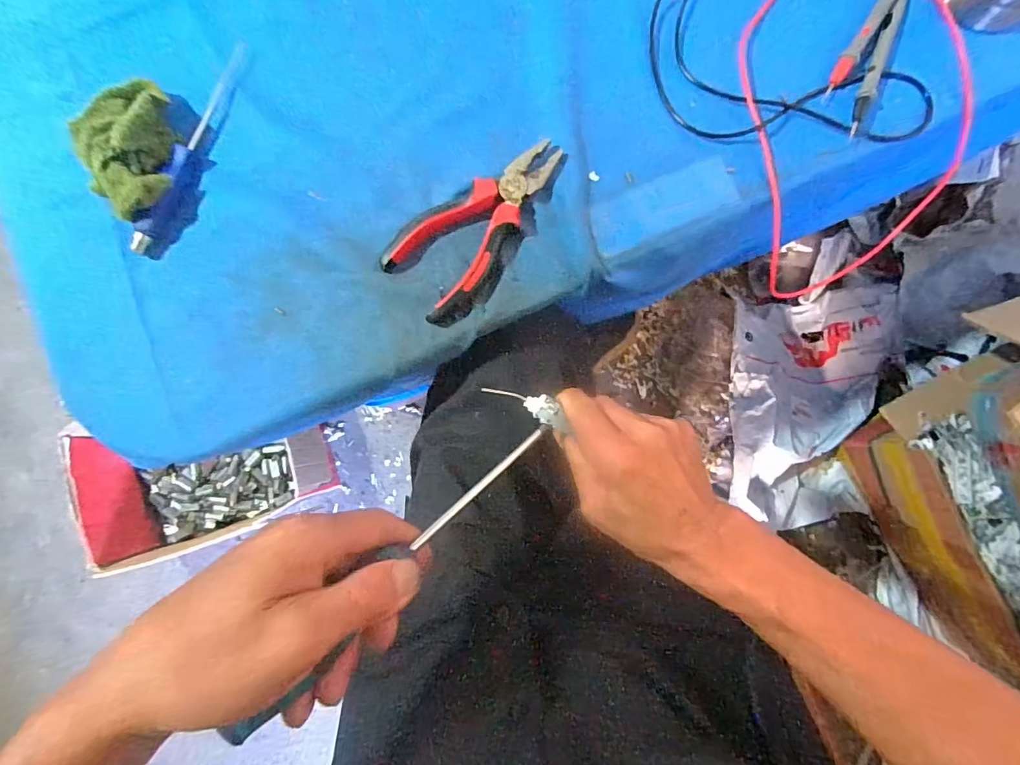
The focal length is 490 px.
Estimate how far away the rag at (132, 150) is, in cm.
38.2
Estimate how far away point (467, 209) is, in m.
0.362
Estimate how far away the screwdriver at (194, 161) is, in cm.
39.2
